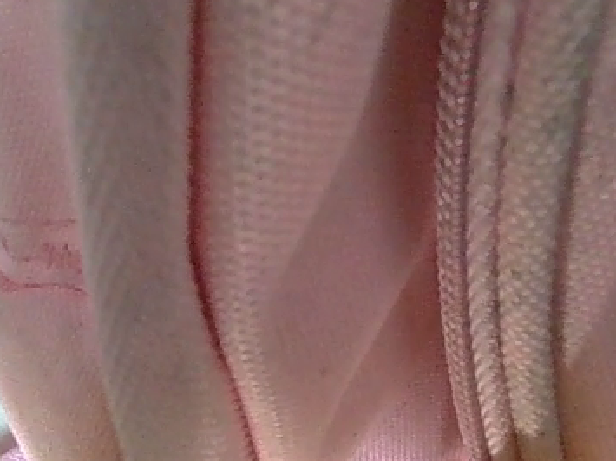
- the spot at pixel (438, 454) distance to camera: 9.4 cm
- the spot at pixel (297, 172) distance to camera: 6.4 cm
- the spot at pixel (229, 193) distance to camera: 6.1 cm
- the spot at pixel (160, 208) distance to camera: 6.0 cm
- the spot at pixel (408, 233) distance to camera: 8.3 cm
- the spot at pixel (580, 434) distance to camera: 8.2 cm
